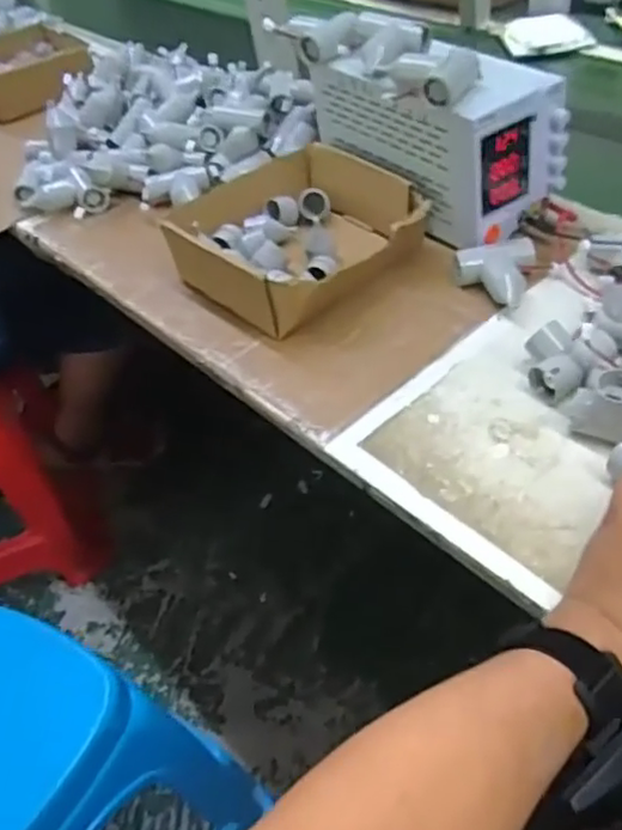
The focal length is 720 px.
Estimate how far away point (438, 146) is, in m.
0.711
